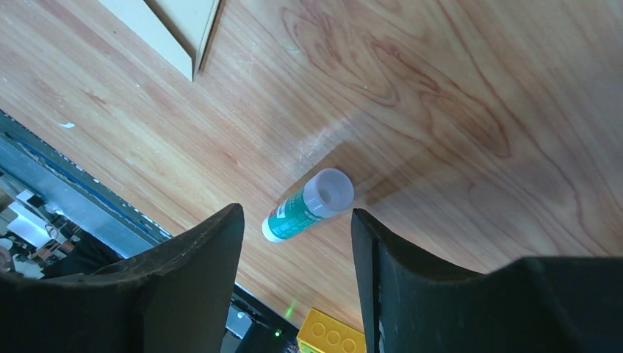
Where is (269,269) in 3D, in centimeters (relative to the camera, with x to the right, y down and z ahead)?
(-3.6, 8.9, 29.5)

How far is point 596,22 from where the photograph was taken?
0.07 m

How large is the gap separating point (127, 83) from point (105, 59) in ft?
0.05

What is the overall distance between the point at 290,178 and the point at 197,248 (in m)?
0.08

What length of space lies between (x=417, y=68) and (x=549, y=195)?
0.06m

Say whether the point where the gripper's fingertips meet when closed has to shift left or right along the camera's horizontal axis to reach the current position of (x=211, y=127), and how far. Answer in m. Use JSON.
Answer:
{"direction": "left", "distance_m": 0.045}

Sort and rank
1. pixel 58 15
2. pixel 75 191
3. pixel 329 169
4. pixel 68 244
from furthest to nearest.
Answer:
pixel 68 244 > pixel 75 191 > pixel 58 15 > pixel 329 169

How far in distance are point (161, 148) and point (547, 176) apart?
213 mm

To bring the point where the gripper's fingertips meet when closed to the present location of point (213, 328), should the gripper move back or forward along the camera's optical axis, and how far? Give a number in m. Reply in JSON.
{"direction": "back", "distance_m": 0.045}

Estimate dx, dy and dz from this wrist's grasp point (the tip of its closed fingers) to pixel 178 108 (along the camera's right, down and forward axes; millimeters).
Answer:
(-64, -53, 19)

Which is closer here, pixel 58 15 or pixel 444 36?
pixel 444 36

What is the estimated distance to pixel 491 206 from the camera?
113mm

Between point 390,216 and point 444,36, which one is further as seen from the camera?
point 390,216

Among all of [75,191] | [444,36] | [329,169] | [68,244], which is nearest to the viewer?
[444,36]

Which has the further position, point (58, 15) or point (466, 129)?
point (58, 15)

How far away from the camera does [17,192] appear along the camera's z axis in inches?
32.05

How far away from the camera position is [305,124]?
129 millimetres

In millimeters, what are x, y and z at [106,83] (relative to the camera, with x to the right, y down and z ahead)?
(-121, -55, 187)

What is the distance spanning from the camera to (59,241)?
1028 mm

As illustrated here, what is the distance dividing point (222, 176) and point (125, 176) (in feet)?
0.52

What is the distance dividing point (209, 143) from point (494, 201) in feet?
0.47

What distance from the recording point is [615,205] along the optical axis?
0.09 m

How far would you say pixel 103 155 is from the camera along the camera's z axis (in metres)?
0.29

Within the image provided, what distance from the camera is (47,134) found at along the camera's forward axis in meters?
0.34

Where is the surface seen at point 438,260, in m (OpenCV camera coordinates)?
(0.034, 0.022, 0.081)

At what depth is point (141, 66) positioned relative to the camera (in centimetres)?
15.6

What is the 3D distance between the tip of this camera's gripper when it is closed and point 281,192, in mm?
33
